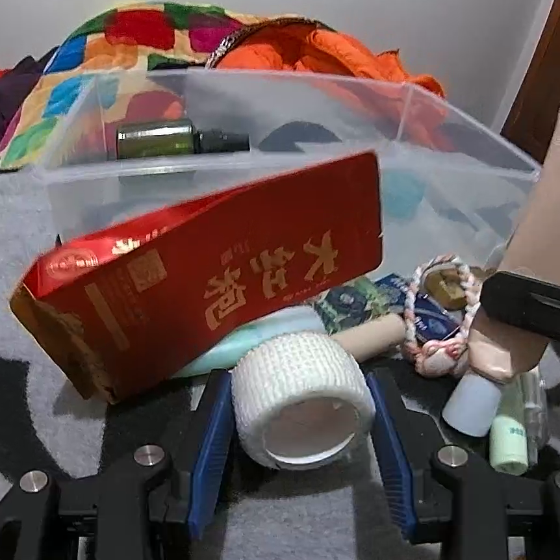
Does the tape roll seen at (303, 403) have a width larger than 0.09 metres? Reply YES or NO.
NO
